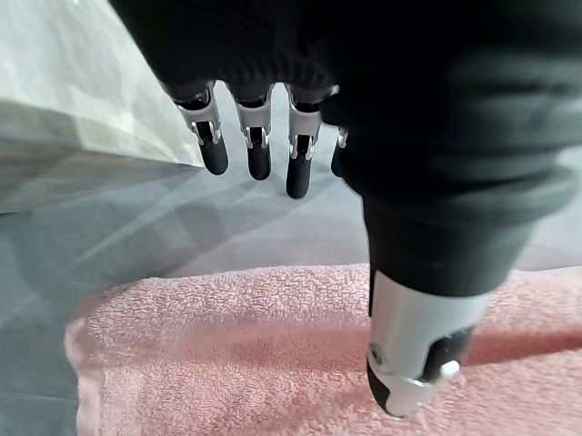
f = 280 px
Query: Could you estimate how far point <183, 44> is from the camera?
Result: 7.0 cm.
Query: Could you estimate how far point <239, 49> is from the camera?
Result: 6.9 cm.
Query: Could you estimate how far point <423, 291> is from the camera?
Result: 7.3 cm.
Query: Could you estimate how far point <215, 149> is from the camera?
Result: 15.5 cm.
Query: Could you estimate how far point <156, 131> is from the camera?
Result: 14.3 cm.
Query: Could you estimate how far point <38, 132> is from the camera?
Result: 8.5 cm.
